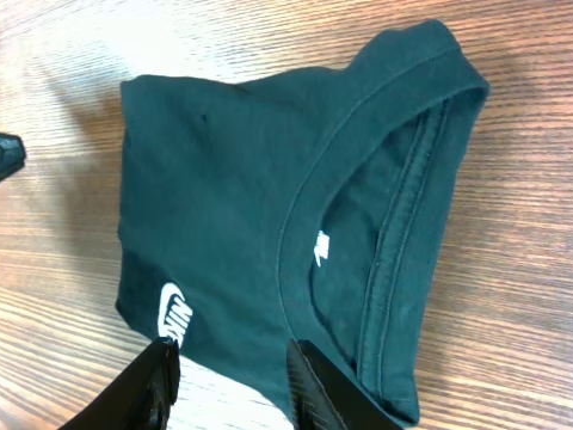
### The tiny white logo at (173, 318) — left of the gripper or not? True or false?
true

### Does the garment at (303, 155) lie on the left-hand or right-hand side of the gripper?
right

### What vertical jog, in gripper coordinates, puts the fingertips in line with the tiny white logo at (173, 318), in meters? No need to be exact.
down by 0.10 m

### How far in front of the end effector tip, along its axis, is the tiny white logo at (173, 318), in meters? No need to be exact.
~0.13 m

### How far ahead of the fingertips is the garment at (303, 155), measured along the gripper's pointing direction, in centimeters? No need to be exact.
~12 cm

